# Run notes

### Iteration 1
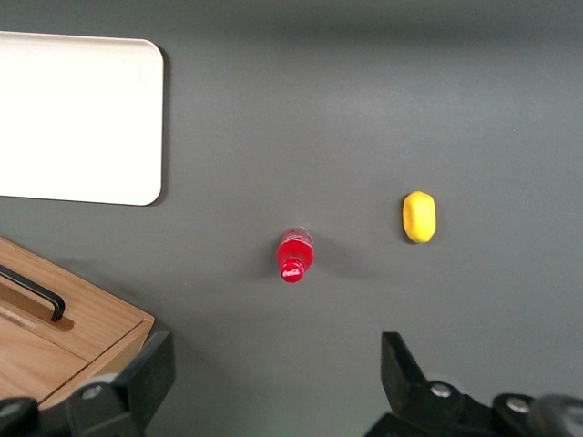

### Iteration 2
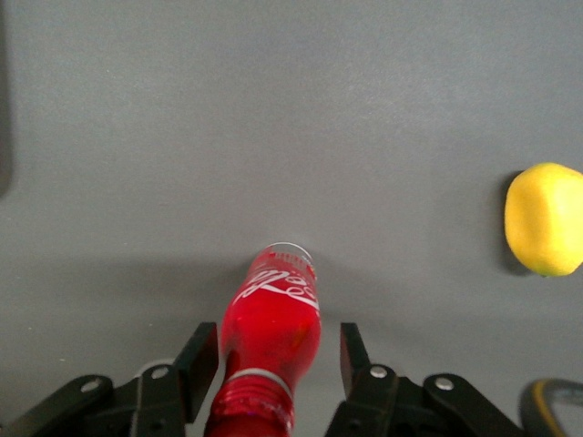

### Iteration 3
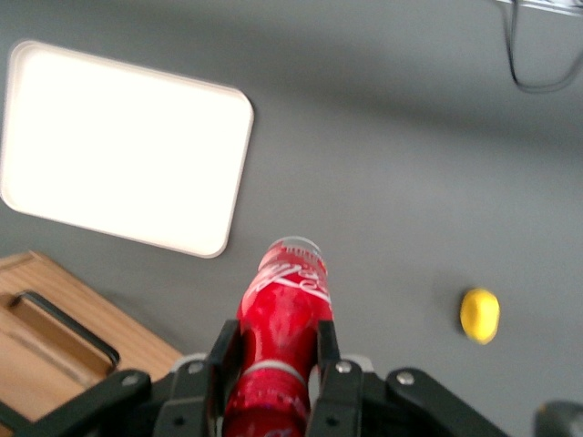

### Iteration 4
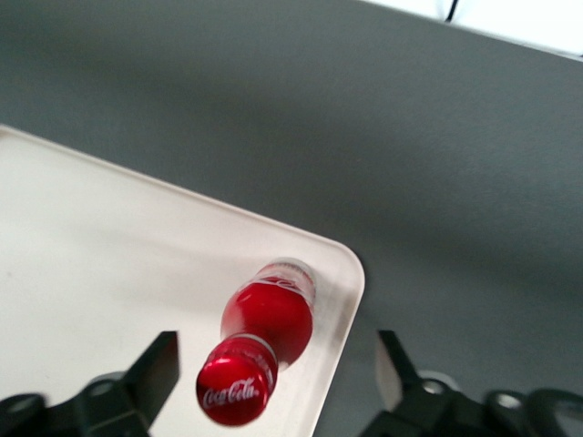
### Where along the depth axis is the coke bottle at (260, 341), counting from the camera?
15.5 cm

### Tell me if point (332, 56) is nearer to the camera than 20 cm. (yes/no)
No

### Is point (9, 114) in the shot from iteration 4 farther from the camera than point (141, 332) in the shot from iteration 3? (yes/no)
No

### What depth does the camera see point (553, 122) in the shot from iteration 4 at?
31.3 cm

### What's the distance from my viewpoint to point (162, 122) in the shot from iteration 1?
58.4 cm

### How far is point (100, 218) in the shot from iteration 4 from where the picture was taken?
32.8 cm

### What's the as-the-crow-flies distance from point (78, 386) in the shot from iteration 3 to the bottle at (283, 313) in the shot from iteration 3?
45.9 cm

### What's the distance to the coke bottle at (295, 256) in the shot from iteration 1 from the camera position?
46.3 cm

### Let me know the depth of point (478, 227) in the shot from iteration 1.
59.7 cm

